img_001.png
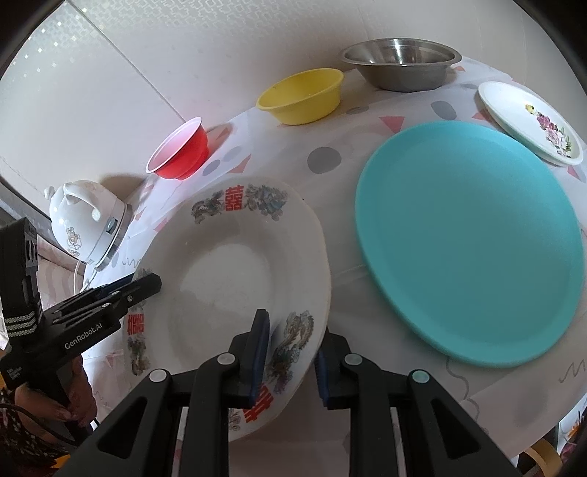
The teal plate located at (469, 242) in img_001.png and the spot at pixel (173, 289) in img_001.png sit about twenty-four centimetres from each other.
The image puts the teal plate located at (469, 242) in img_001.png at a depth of eleven centimetres.
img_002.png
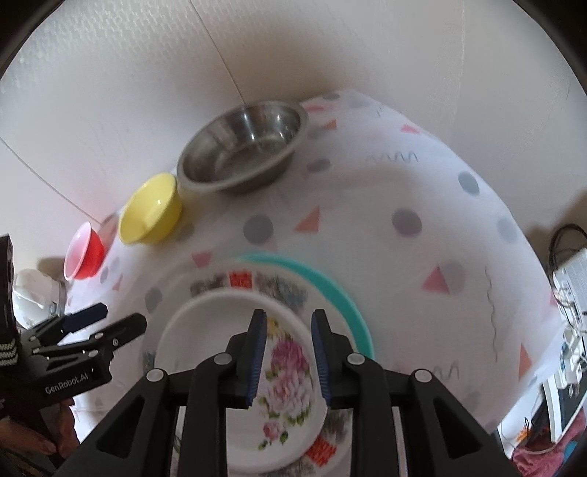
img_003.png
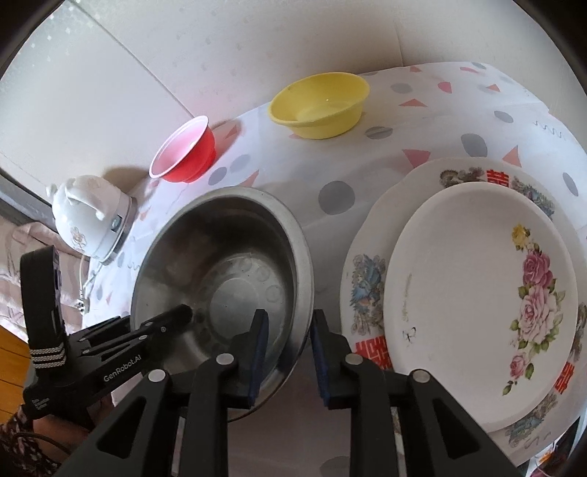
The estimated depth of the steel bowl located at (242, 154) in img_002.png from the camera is thirty-two centimetres.
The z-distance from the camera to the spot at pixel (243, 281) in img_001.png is sixteen centimetres.
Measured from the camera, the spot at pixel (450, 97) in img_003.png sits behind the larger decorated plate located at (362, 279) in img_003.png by six centimetres.
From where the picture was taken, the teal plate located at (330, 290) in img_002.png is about eighteen centimetres away.
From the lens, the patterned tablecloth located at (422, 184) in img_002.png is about twenty-two centimetres away.
